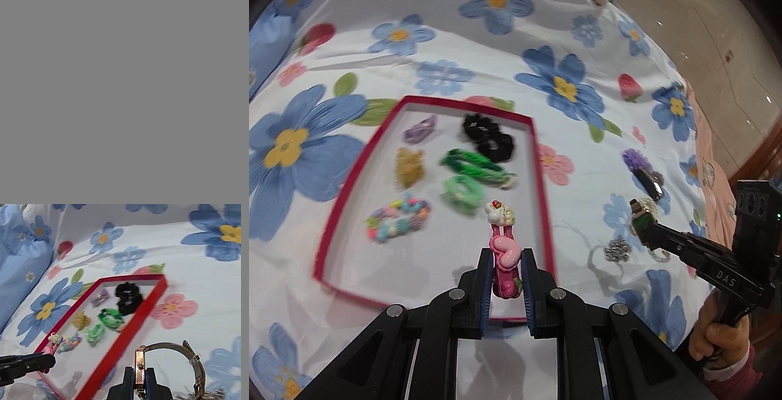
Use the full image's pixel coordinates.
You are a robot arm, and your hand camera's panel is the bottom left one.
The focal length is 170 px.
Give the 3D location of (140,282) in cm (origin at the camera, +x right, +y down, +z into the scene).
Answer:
(4.4, -4.4, 37.0)

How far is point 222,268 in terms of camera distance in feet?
0.925

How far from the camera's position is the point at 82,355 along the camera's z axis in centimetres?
28.8

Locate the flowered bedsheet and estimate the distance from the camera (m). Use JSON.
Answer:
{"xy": [215, 295], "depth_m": 0.247}

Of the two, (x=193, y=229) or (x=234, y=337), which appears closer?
(x=234, y=337)

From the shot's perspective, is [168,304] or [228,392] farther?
[168,304]

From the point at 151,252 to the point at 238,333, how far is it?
316 millimetres

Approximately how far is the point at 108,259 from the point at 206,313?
0.370 meters

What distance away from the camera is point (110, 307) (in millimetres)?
347

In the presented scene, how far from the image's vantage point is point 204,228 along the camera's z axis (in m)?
0.392

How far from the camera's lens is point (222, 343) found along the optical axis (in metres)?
0.184

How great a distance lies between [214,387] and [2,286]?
807mm

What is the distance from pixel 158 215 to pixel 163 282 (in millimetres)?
278

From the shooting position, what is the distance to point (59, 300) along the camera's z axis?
1.646 feet

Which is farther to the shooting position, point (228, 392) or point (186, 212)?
point (186, 212)

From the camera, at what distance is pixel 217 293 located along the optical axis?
9.72 inches

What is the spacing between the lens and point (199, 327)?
220mm

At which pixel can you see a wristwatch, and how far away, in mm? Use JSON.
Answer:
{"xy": [141, 366], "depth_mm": 113}

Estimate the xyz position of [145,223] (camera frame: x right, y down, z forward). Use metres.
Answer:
(0.074, -0.257, 0.492)
